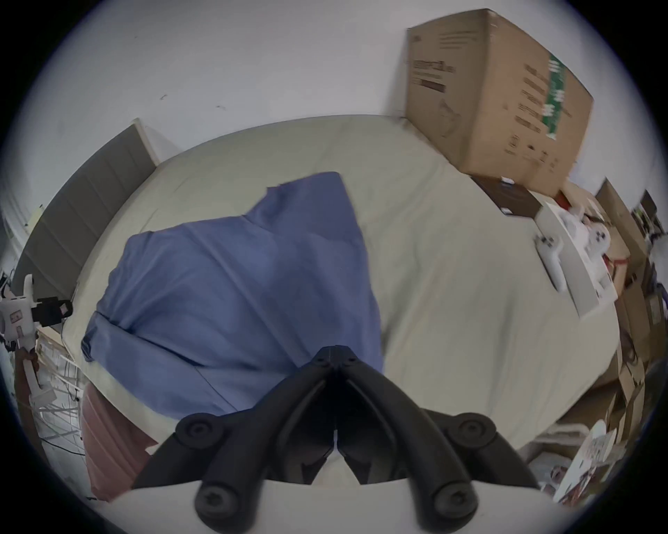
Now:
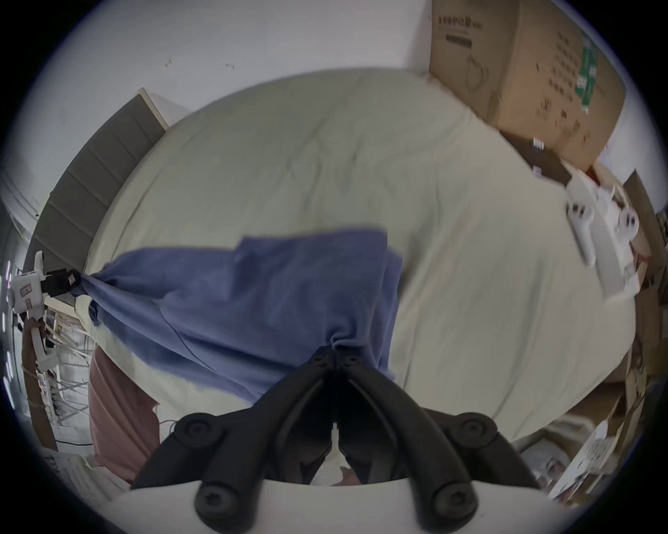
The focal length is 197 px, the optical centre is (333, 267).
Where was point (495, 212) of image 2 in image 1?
[467, 255]
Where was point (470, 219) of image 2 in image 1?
[444, 265]
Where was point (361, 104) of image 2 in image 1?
[346, 150]
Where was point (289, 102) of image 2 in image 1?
[278, 144]
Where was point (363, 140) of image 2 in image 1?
[348, 191]
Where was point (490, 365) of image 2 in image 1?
[466, 390]
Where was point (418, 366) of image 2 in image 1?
hidden
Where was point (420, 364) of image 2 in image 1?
hidden
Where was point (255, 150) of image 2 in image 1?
[247, 194]
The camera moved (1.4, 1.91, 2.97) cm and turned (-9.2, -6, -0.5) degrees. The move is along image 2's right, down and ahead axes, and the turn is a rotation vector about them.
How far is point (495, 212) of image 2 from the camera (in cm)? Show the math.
In image 1: (467, 255)
Lens distortion: too large to triangulate
Depth: about 20.1 cm
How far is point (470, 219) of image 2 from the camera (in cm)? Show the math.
In image 1: (444, 265)
Lens distortion: too large to triangulate
Depth: about 20.1 cm
